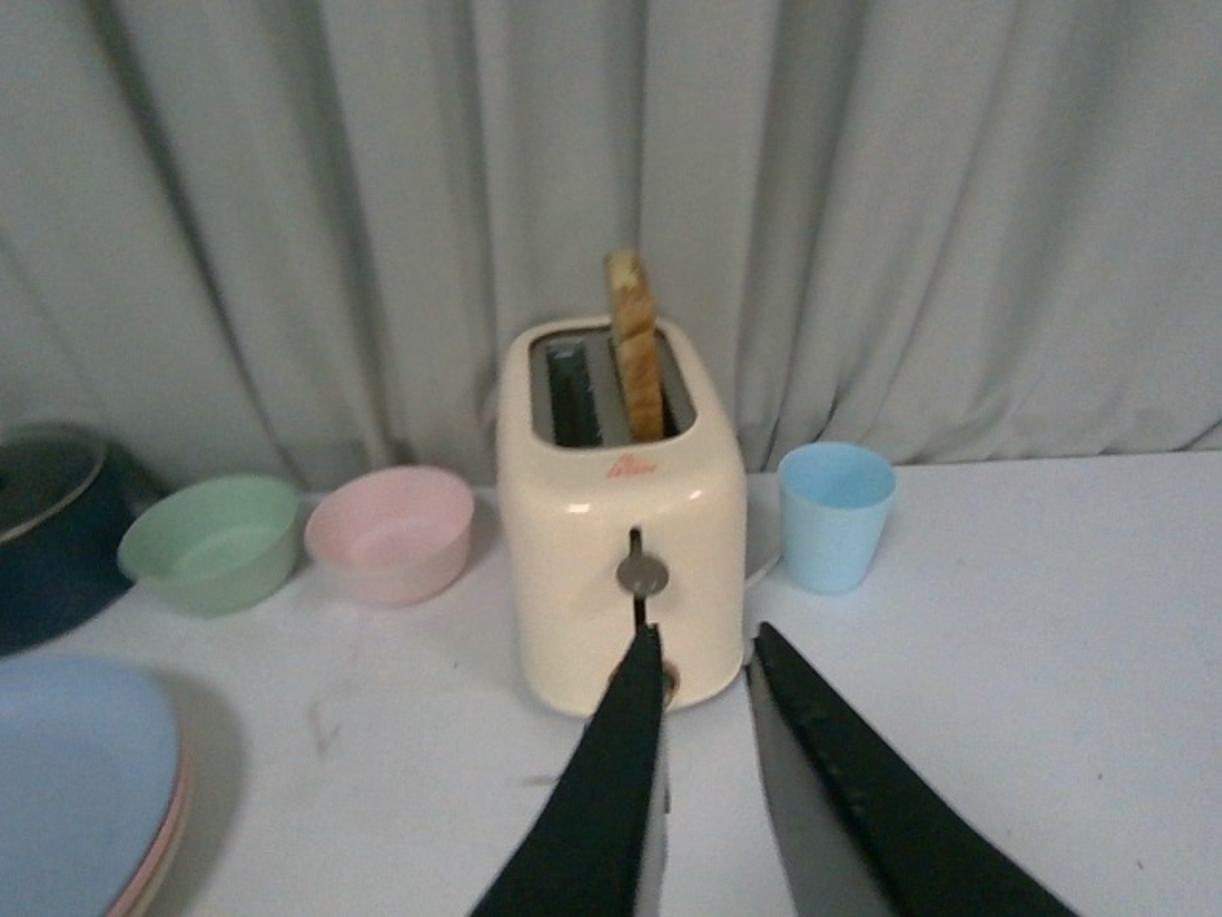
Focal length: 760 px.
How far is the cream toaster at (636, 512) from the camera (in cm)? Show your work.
Real size: about 12.1 cm
Edges: (504, 521), (744, 505)
Size in the image = sqrt((744 - 504)^2 + (521 - 505)^2) = 241 px
Depth = focal length * real size / size in the image = 760 * 12.1 / 241 = 38.2 cm
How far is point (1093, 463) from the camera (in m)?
0.640
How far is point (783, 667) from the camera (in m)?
0.087
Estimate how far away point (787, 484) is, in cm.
49.9
